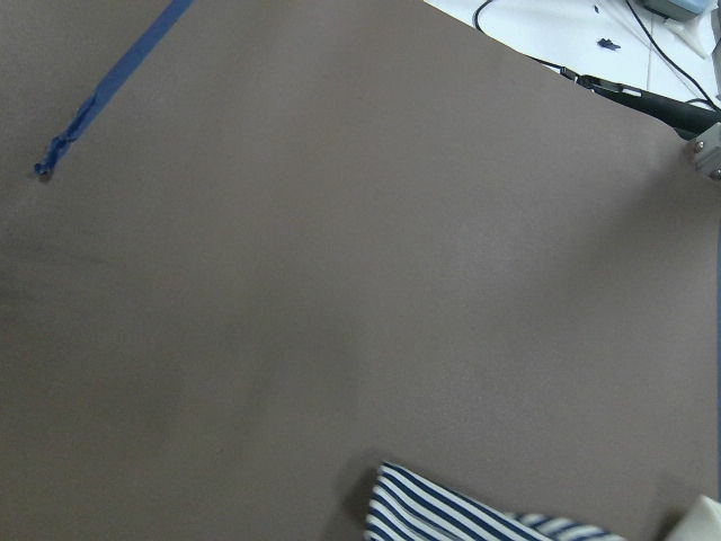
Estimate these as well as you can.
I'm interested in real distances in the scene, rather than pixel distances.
Input: How far off is pixel (486, 301) from pixel (254, 381)? A rough figure will do.
Output: It comes to 135 millimeters.
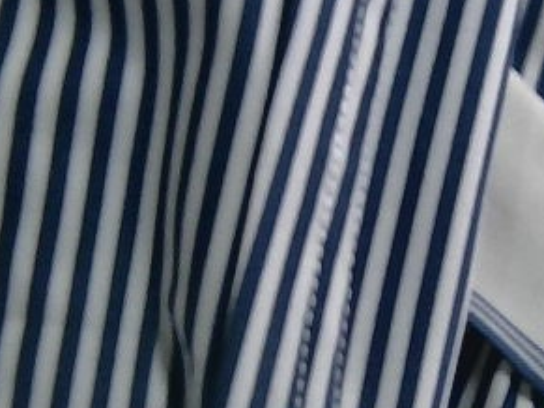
Input: How far off is pixel (490, 304) from pixel (186, 184)? A rough figure will do.
Output: It comes to 58 millimeters.
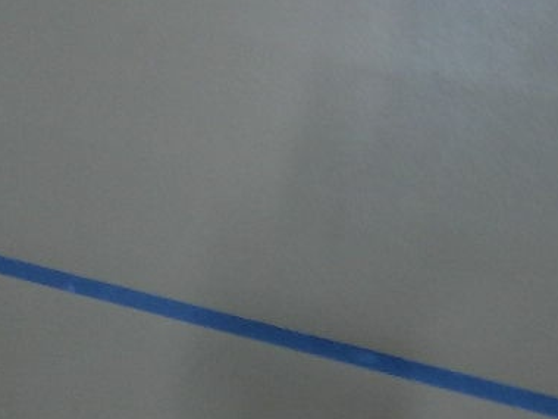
Input: How far off is pixel (116, 188) from pixel (231, 283)? A rough figure will do.
Output: It comes to 86 millimeters.
